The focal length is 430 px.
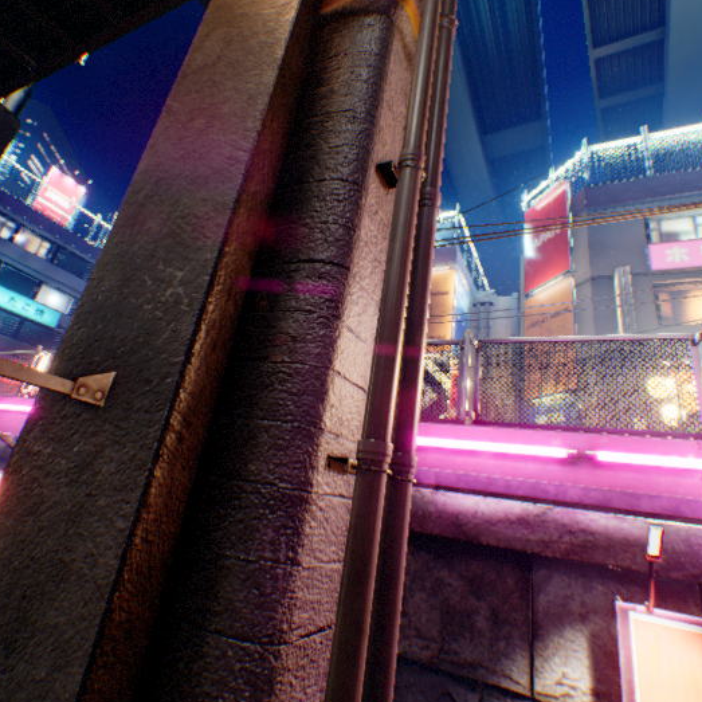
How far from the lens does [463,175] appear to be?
3202cm

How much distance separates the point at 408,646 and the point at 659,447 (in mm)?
2967

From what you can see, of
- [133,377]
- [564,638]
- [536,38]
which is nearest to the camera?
[133,377]

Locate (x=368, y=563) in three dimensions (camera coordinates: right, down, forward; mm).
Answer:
(105, 1264, 2677)

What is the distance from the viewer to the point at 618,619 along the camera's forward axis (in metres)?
3.07

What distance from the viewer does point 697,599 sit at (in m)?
3.38

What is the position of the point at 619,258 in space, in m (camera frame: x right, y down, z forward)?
(9.61, -3.37, 15.14)

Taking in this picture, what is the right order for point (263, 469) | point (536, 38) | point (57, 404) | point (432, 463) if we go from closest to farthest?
point (263, 469) → point (57, 404) → point (432, 463) → point (536, 38)

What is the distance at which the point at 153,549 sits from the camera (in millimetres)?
2668

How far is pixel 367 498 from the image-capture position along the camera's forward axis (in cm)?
278

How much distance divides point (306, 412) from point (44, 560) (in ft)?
5.97

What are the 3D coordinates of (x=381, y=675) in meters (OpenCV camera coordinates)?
(0.20, 2.07, 2.90)

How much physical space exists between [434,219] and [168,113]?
301cm

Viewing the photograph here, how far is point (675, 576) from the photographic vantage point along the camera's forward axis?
3.34m

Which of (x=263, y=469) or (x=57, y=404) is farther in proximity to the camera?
(x=57, y=404)

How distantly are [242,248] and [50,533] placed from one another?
2.28 metres

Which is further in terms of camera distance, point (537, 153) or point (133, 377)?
point (537, 153)

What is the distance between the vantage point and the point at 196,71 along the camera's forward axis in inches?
176

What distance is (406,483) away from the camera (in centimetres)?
328

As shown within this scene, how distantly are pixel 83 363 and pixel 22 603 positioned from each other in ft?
5.13

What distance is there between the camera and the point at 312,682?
276 centimetres

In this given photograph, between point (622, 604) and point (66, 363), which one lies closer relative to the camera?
point (622, 604)

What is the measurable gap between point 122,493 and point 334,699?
5.46 feet
